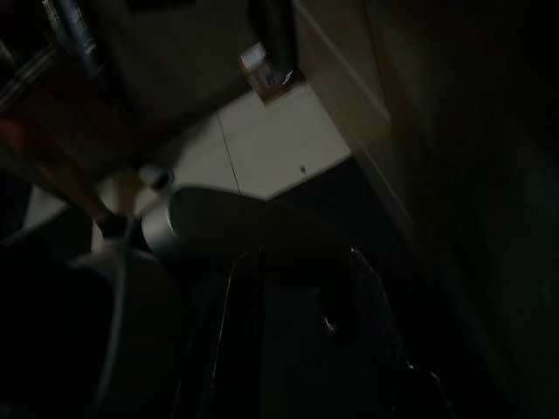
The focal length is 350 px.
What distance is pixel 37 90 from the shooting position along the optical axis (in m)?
0.853

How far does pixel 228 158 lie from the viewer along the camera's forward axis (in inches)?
45.90

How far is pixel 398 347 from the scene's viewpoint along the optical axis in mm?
71

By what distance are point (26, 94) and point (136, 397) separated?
970 millimetres

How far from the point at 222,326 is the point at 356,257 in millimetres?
48

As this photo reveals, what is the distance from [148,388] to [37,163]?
1.052 metres

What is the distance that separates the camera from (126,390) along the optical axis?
4.97 inches

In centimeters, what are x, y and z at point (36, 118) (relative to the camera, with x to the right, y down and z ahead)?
(-63.3, -20.5, 90.3)

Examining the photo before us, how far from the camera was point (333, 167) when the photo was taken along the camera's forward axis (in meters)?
0.886

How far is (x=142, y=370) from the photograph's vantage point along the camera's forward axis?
0.429 ft

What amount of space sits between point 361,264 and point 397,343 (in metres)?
0.030

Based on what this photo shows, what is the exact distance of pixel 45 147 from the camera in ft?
3.115

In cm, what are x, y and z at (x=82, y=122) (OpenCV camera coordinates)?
(-55.3, -21.1, 97.7)

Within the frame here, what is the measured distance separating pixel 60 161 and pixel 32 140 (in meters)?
0.101

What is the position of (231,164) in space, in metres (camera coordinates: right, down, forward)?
(-0.150, -0.107, 1.112)

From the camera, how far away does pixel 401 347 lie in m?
0.071

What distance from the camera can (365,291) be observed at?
0.092m
